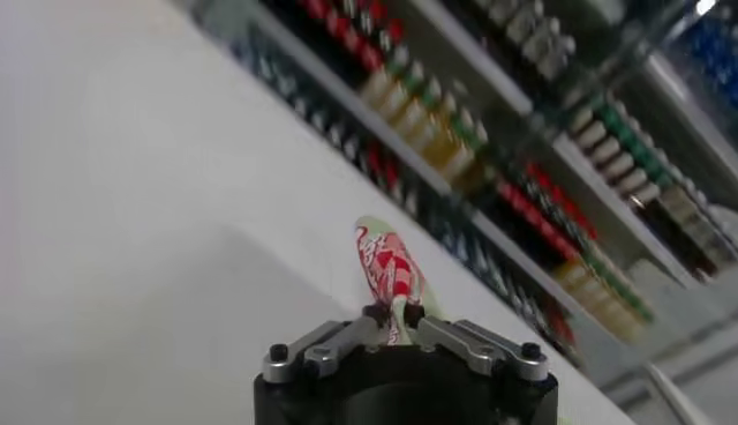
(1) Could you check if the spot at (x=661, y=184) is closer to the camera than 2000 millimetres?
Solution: yep
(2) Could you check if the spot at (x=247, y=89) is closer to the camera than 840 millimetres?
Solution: yep
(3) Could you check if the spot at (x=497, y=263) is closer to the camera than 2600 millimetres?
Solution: yep
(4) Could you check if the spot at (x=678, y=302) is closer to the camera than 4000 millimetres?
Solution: yep
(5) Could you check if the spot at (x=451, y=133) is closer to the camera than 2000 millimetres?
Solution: yep
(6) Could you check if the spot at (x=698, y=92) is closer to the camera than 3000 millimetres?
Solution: yep
